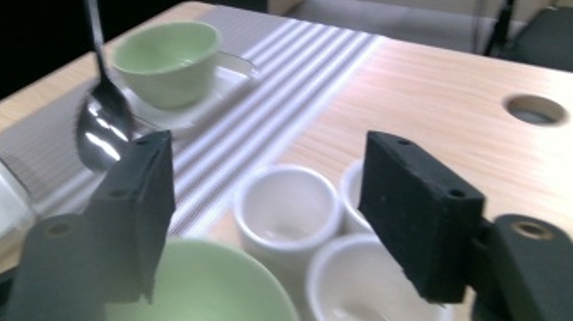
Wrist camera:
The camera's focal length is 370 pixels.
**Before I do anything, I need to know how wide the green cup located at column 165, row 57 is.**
~111mm

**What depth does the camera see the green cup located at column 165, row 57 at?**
~462mm

